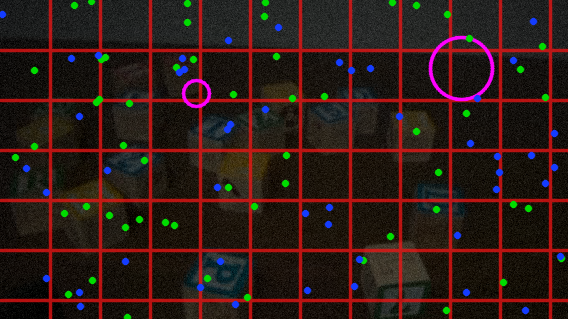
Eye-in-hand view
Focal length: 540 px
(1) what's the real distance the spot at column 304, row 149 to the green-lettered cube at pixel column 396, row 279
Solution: 179 millimeters
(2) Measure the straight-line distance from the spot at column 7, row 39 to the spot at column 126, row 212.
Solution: 392 millimeters
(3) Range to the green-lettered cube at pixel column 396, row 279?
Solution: 285 millimeters
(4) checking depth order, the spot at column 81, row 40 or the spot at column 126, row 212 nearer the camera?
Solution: the spot at column 126, row 212
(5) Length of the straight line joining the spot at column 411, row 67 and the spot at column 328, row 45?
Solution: 101 millimeters
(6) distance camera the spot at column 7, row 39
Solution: 626 millimeters
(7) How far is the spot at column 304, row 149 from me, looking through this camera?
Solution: 443 millimeters
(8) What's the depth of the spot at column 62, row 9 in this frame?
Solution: 602 millimeters
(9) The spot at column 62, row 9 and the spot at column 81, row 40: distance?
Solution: 39 millimeters
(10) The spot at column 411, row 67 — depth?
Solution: 584 millimeters
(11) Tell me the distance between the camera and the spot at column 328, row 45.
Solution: 621 millimeters
